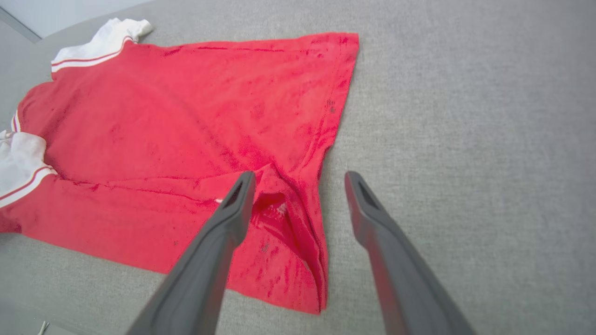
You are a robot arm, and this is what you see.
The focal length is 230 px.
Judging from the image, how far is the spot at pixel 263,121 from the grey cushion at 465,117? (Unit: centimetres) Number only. 16.0
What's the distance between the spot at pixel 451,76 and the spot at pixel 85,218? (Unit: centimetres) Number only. 34.2
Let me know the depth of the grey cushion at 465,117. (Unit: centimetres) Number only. 16.9
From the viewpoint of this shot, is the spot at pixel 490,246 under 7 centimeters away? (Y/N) N
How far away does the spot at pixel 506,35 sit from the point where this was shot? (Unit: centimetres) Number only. 19.3
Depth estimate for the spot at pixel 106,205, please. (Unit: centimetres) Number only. 20.1
